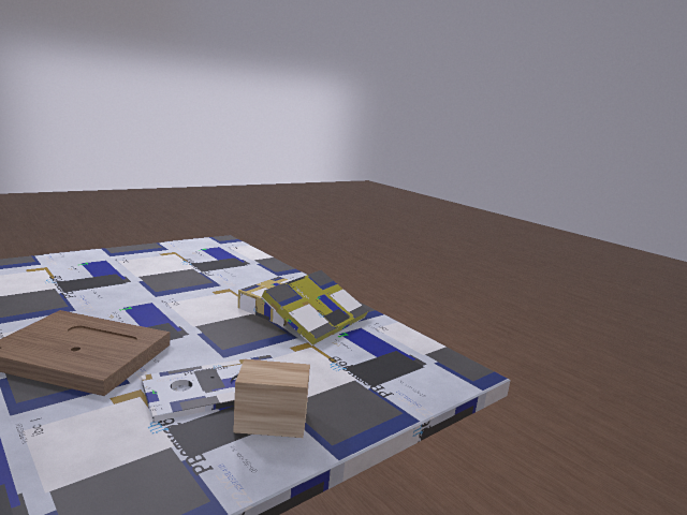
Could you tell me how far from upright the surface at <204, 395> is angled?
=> Around 90 degrees
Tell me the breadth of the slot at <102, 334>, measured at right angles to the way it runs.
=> Around 25 mm
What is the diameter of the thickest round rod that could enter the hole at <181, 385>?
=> Around 27 mm
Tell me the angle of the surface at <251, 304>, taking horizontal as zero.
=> Around 90 degrees
